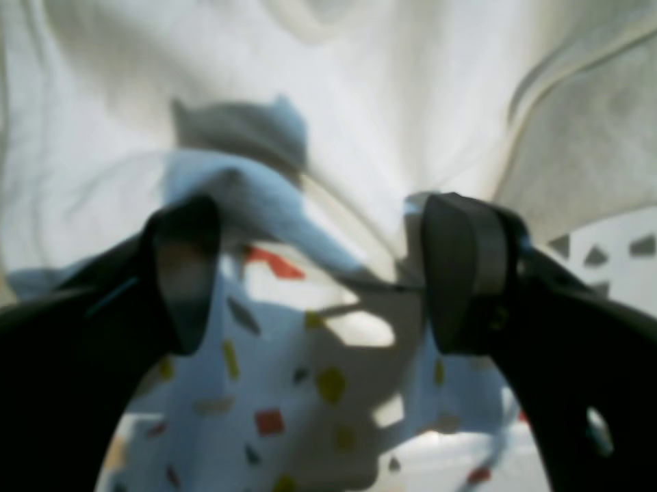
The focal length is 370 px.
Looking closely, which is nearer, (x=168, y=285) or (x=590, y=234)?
(x=168, y=285)

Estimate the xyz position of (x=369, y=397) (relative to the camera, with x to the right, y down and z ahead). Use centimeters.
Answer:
(1.2, 4.5, 11.1)

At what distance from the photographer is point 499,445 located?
0.113 m

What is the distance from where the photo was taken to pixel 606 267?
104 millimetres

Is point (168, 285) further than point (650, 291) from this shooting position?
No

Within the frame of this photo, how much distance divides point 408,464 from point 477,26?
5.16 inches

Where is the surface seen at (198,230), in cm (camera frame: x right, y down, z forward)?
(-3.3, -0.4, 9.4)

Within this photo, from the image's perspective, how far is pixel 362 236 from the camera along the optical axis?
0.102 meters

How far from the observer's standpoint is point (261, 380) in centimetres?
11.1

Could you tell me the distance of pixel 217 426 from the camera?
0.119 metres

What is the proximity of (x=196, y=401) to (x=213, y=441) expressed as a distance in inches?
0.60

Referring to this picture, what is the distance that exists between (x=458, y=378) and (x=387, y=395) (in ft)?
0.074

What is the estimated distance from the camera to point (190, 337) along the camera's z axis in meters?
0.089

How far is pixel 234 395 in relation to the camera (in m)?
0.114

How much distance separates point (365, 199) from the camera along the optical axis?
0.102m

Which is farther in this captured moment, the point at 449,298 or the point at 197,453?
the point at 197,453

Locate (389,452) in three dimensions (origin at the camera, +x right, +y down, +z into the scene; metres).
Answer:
(0.020, 0.066, 0.117)

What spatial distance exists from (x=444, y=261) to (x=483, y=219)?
16 mm

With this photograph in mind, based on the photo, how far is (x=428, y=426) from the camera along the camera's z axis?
11.6 centimetres

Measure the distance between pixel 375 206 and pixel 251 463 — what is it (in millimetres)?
92

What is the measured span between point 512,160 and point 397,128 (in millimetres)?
35
